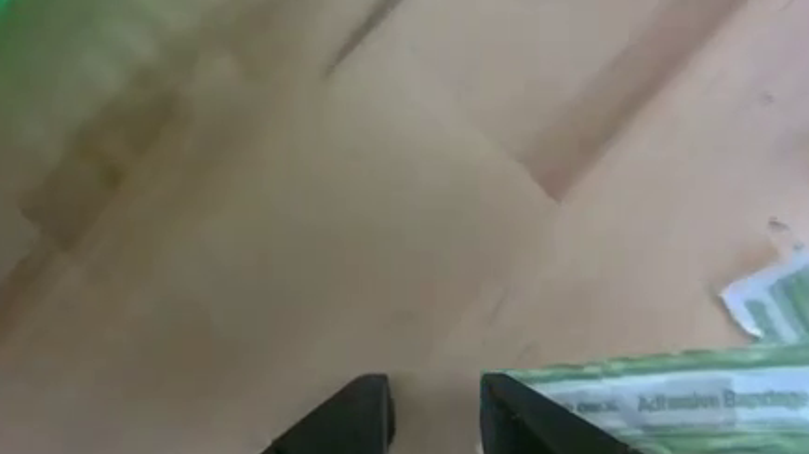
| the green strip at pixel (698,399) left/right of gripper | right |
